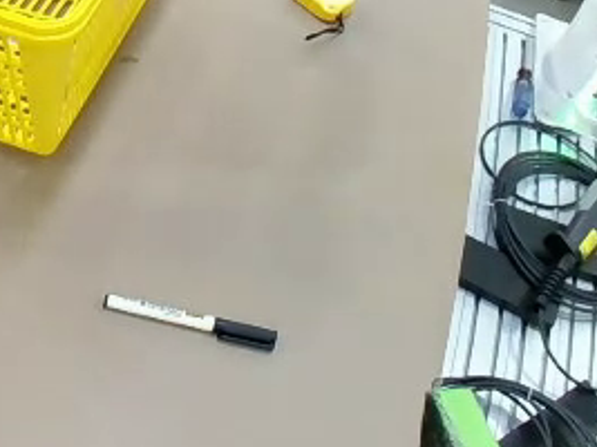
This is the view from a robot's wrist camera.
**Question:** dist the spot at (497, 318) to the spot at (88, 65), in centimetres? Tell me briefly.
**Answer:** About 50.6 cm apart.

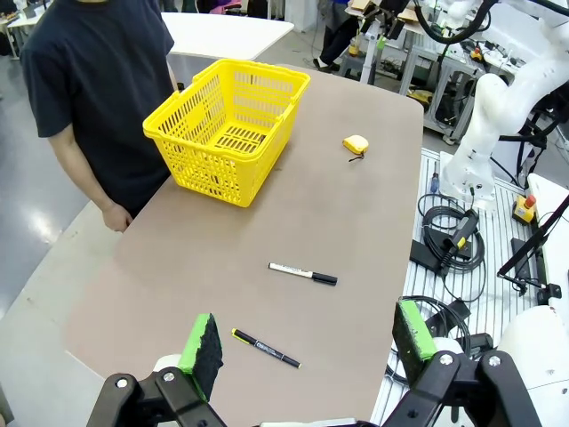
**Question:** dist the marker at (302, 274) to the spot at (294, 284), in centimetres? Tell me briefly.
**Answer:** About 2.6 cm apart.

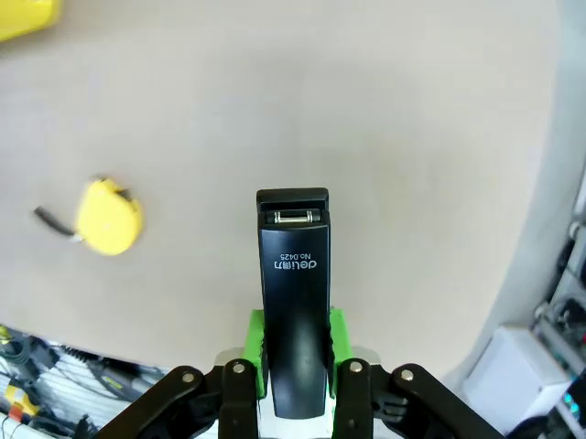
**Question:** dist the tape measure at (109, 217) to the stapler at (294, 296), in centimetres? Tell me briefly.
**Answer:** About 21.1 cm apart.

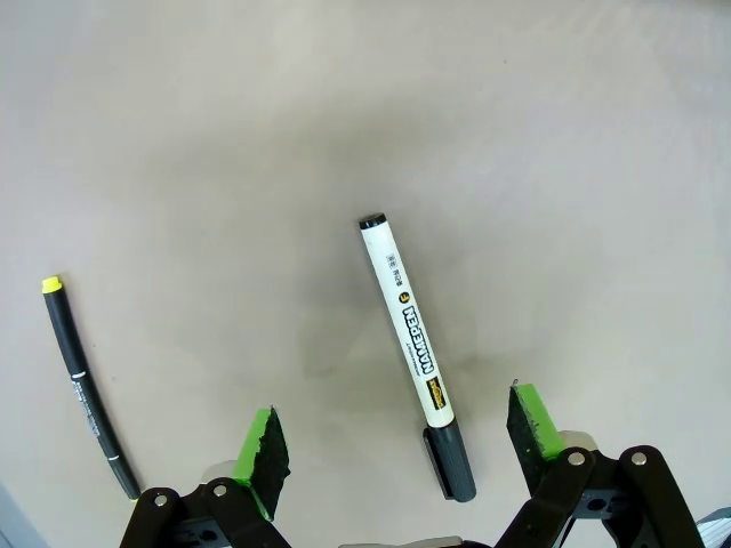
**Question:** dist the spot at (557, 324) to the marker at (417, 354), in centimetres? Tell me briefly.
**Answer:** About 6.0 cm apart.

